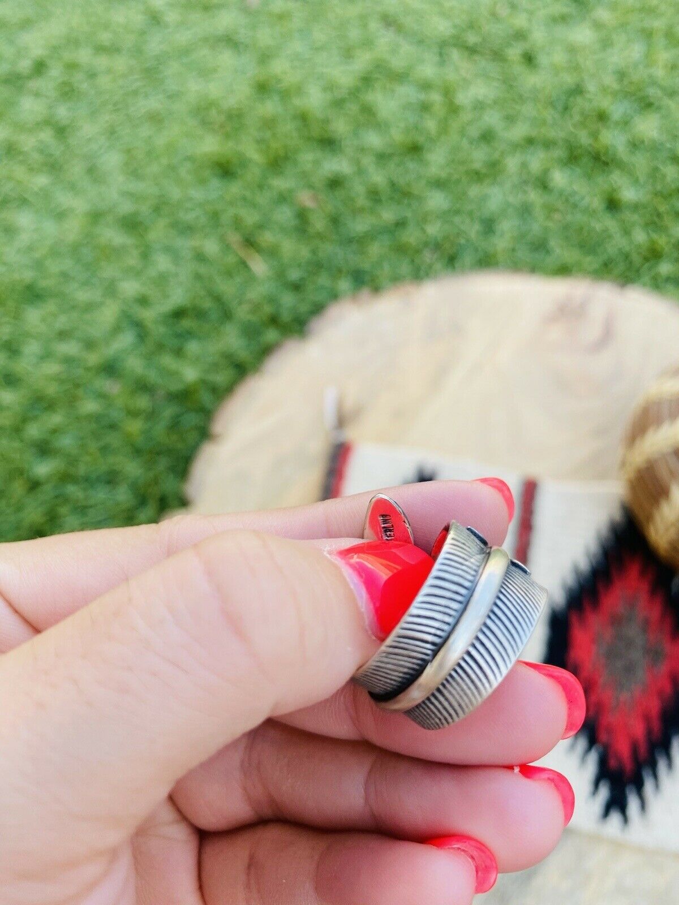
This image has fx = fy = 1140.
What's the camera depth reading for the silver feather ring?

roughly 11.0 centimetres

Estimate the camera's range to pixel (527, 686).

roughly 12.9 centimetres

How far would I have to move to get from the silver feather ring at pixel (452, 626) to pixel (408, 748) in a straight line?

roughly 3.1 centimetres

